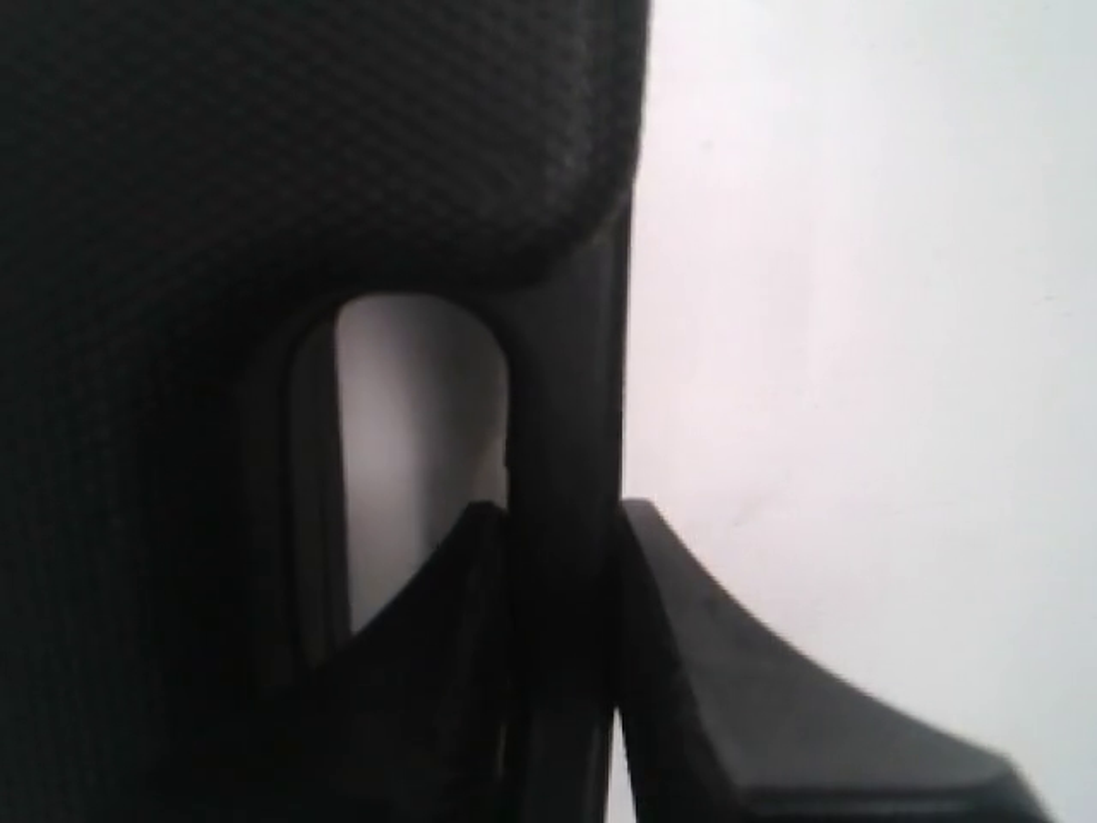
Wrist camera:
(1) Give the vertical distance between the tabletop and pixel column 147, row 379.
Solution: 56 mm
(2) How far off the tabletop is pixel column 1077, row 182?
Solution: 0 mm
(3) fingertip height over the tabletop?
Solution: 36 mm
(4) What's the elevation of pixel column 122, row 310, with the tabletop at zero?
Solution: 56 mm
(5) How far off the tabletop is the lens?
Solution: 139 mm
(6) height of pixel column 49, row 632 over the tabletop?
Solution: 57 mm
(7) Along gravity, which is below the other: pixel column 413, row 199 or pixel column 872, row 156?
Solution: pixel column 872, row 156
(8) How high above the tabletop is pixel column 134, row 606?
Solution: 57 mm
